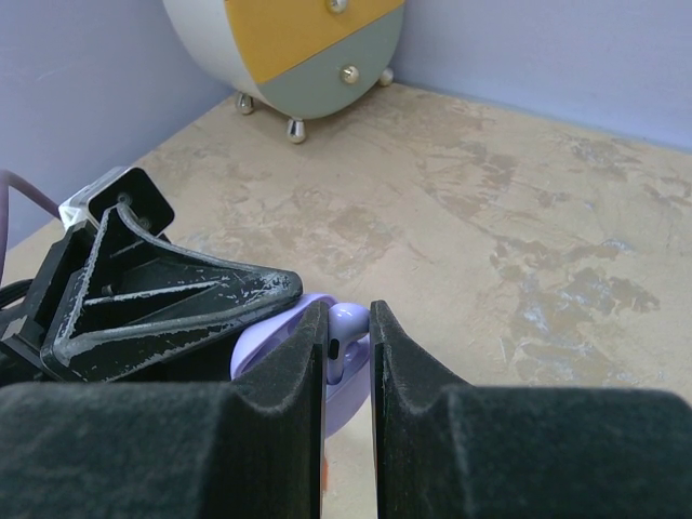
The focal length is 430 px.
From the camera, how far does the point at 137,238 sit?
19.0 cm

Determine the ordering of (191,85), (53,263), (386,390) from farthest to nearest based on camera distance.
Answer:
(191,85) > (53,263) > (386,390)

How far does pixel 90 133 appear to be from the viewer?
1.811 ft

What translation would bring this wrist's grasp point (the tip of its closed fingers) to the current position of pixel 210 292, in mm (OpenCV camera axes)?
(-53, -6, 10)

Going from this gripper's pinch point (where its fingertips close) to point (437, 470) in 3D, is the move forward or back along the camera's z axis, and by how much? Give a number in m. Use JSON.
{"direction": "back", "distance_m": 0.105}

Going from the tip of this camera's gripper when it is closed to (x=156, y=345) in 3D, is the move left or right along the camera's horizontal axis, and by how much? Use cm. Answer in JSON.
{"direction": "left", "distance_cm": 6.6}

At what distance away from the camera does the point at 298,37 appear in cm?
43.6

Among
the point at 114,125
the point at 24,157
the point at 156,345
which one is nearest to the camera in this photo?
the point at 156,345

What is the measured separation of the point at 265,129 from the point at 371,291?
0.313m

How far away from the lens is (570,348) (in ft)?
0.997

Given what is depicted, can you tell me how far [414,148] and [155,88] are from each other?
381 mm

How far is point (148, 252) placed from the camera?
186 mm

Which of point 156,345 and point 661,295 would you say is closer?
point 156,345

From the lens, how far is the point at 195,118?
25.41 inches

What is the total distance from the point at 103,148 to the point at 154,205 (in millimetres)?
402

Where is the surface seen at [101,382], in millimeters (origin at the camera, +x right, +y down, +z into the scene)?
(-86, 40, 144)

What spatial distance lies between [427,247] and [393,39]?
0.969 feet

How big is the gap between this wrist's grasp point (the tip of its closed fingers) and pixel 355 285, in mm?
225

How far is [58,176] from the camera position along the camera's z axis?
0.545 meters

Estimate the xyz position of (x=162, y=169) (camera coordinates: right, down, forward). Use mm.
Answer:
(-250, -126, 553)

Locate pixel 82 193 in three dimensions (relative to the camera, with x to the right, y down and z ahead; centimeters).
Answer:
(-15.3, -4.1, 23.7)

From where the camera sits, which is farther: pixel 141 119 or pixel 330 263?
pixel 141 119

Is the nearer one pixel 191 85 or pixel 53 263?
pixel 53 263

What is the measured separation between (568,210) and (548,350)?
0.482 ft

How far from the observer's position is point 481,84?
530mm

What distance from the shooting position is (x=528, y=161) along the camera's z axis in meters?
0.433
